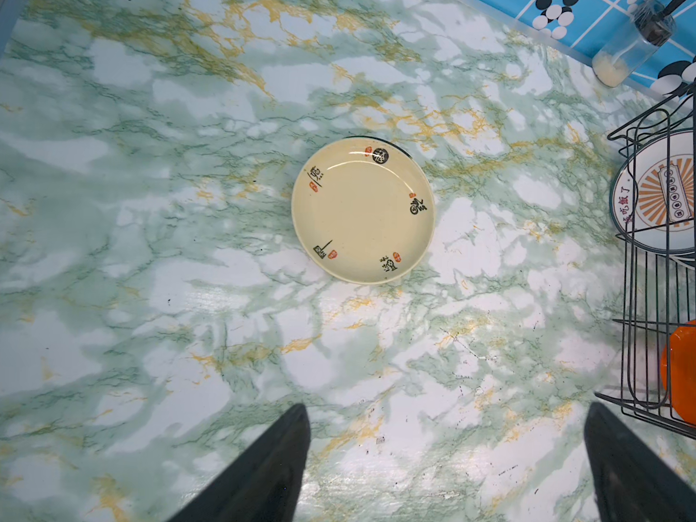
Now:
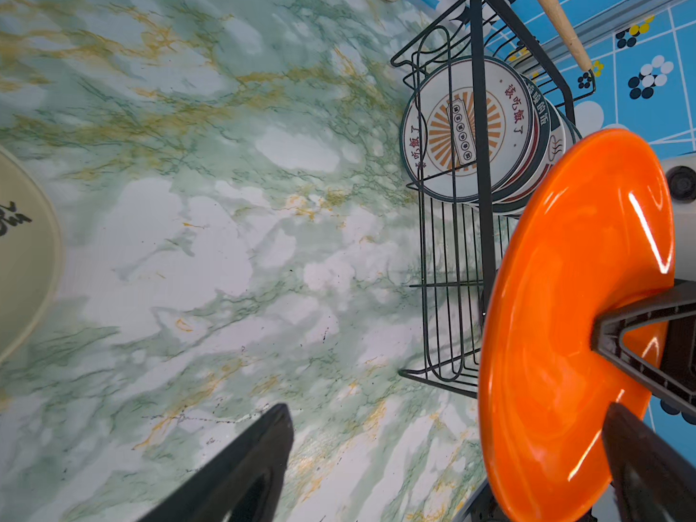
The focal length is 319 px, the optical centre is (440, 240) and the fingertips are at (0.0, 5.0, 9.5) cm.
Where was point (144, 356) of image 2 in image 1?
[446, 294]
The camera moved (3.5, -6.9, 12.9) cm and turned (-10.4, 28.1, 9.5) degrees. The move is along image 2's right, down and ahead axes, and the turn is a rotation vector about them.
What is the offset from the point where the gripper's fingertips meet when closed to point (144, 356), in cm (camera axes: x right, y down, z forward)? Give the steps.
Same point in image 1: (446, 294)
Lens distortion: small
Without the rotation = (446, 294) rotated by (10.4, -28.1, -9.5) degrees = (284, 250)
Disparity in x = 284 − 144 = 140 px
Pixels from centre = 284 − 440 = -156 px
Depth = (focal length × move right − pixels from centre × move ahead) ÷ disparity = (319 × 3.5 − (-156) × 12.9) ÷ 140 = (1116.5 − (-2012.4)) ÷ 140 = 3128.9 ÷ 140 = 22.3 cm
Right of the camera ≈ -20.8 cm
Down from the camera ≈ 7.7 cm
From the fingertips = (right, down, depth) − fingertips = (-20.8, 7.7, 22.3) − (0.0, 5.0, 9.5) = (-20.8, 2.7, 12.8) cm
If I closed now, would that point be between the fingertips? no
